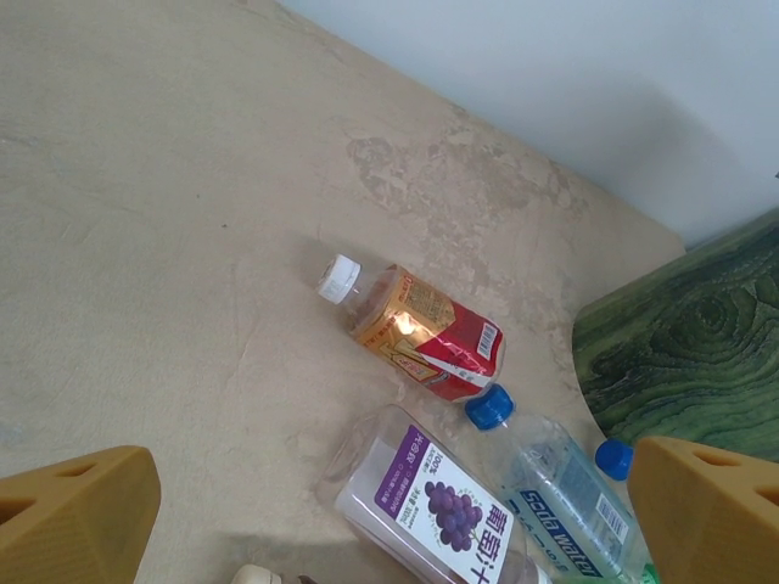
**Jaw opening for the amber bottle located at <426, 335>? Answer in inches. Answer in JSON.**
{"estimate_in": 2.3}

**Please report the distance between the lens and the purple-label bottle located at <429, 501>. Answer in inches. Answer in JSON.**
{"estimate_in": 10.5}

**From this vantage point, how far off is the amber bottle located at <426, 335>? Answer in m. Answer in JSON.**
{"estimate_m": 0.301}

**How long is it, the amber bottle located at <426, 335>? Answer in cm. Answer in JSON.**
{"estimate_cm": 13.2}

